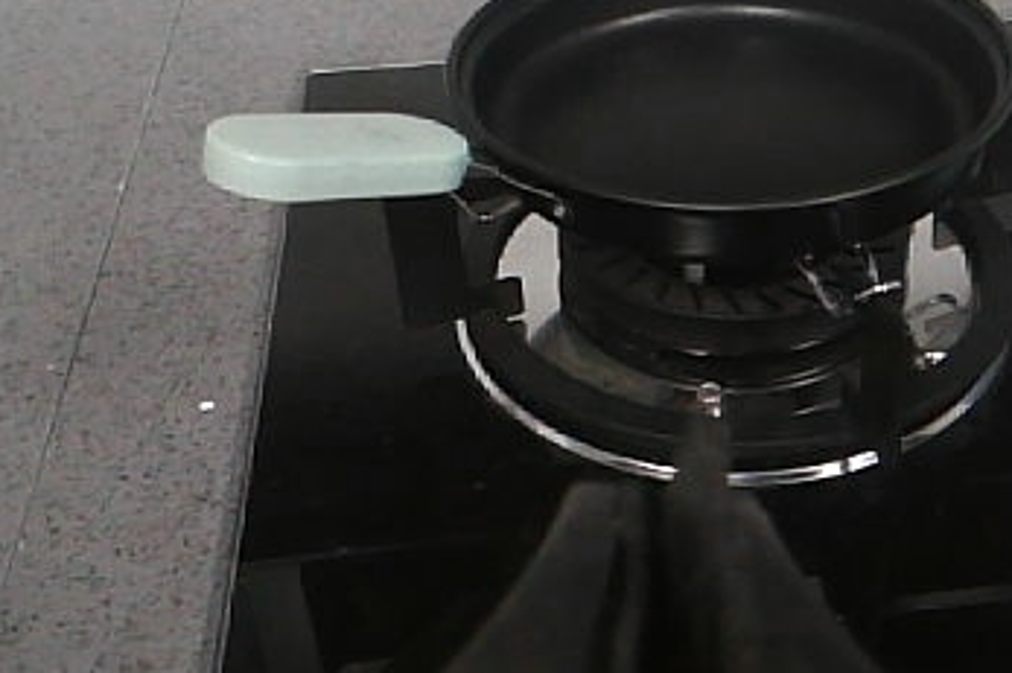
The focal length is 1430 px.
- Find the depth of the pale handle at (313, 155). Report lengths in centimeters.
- roughly 32.0 cm
